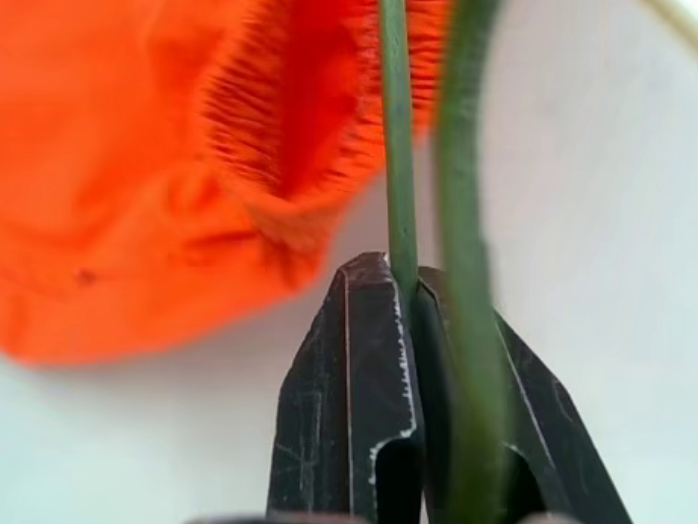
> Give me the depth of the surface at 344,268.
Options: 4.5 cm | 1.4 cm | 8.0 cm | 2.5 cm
8.0 cm
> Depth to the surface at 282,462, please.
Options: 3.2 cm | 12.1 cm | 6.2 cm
6.2 cm
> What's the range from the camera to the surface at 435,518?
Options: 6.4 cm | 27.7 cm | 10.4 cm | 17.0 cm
6.4 cm
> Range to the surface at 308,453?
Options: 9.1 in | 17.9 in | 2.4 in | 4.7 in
2.4 in
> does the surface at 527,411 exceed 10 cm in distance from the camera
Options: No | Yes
No
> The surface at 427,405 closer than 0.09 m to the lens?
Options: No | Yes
Yes
